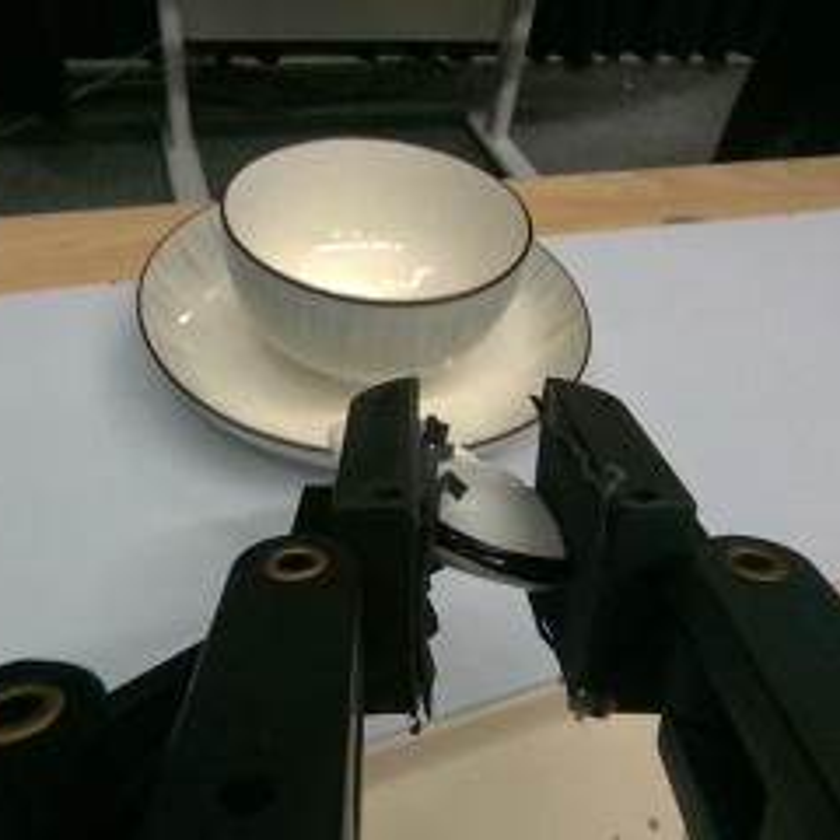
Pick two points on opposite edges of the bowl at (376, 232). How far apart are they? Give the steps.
Physical size: about 10.7 cm
Opposite edges: (229, 260), (523, 260)
Size in pixels = 523 - 229 = 294 px
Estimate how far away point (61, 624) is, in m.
0.230
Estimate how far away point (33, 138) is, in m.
1.641
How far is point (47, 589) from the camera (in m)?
0.237
